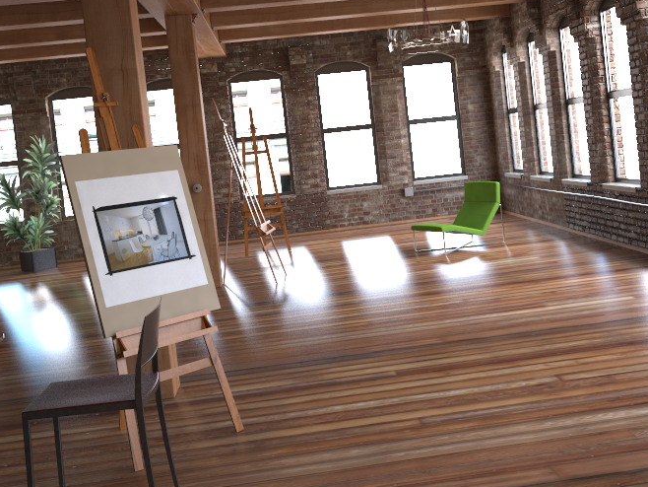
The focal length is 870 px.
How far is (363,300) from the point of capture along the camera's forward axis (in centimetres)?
819

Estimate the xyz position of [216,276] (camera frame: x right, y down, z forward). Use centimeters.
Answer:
(-121, 36, 998)

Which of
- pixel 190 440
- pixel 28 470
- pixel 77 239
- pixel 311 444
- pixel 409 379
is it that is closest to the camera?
pixel 28 470

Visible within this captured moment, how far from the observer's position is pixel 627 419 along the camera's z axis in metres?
4.24

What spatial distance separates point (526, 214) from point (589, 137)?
329 cm

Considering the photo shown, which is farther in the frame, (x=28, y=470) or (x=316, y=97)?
(x=316, y=97)

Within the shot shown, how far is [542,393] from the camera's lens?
15.8 ft

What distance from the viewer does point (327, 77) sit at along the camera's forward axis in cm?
1475

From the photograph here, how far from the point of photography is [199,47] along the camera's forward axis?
12779 millimetres

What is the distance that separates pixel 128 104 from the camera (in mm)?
5411

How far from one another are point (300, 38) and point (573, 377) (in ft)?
34.3

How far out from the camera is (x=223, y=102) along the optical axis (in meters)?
14.5

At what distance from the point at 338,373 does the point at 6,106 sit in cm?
1074

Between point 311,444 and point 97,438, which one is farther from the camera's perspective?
point 97,438

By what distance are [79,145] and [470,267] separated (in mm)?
7978

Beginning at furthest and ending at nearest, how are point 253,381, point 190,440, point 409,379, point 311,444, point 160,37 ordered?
point 160,37 → point 253,381 → point 409,379 → point 190,440 → point 311,444

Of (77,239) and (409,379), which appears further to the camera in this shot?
(77,239)

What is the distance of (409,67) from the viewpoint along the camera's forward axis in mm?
14802

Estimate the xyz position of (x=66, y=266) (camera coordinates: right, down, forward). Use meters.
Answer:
(-4.01, 0.34, 13.96)

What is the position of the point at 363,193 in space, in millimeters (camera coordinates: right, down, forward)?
(680, -849, 14819)

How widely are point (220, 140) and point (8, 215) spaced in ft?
12.1

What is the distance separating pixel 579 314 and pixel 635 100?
3.22 metres

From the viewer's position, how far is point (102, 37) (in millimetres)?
5356
